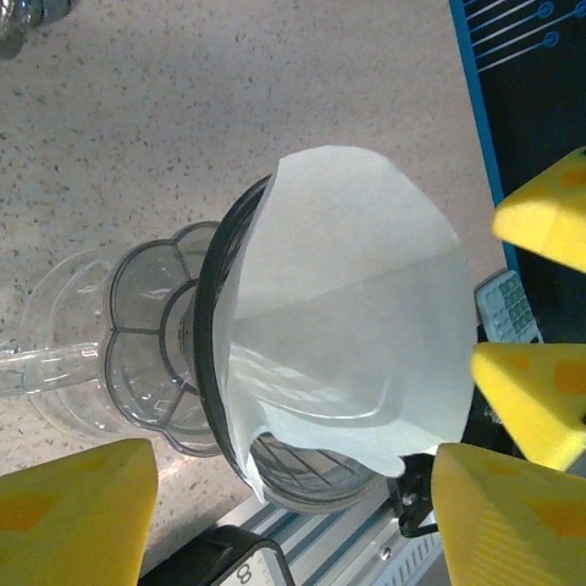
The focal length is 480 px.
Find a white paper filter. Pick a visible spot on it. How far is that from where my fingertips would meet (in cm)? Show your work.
Where the fingertips would meet: at (293, 466), depth ≈ 9.3 cm
White paper filter: at (344, 322), depth ≈ 17.1 cm
Forward = object depth - fingertip depth = 17.1 - 9.3 = 7.8 cm
Right of the fingertips ≈ 2.0 cm
Down from the fingertips ≈ -2.3 cm
Total distance = √(forward² + right² + down²) = √(7.8² + 2.0² + (-2.3)²) = 8.4 cm
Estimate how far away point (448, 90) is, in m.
0.588
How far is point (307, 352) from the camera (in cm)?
16.7
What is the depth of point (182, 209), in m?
0.313
